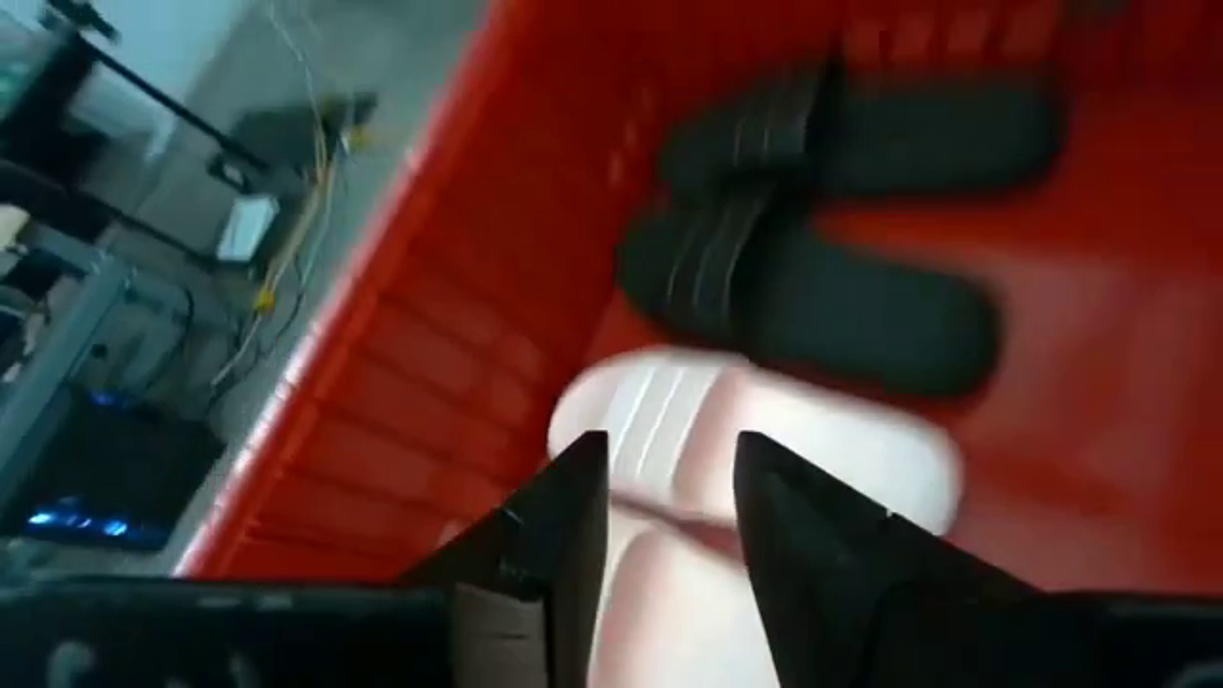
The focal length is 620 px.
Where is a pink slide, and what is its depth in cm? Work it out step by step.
Location: (673, 400)
Edge pixels: (554, 410), (960, 478)
Span in the image = √((960 - 554)² + (478 - 410)²) = 412 px
Actual span ≈ 25.3 cm
Depth = focal length · actual span / span in the image = 620 · 25.3 / 412 = 38.1 cm
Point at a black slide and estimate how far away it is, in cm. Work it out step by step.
Location: (788, 297)
Edge pixels: (631, 232), (999, 349)
Span in the image = √((999 - 631)² + (349 - 232)²) = 386 px
Actual span ≈ 25.7 cm
Depth = focal length · actual span / span in the image = 620 · 25.7 / 386 = 41.3 cm
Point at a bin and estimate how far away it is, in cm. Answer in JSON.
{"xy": [478, 312], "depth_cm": 36.1}
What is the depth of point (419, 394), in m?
0.333
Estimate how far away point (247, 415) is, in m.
2.362
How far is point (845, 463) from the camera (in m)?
0.346
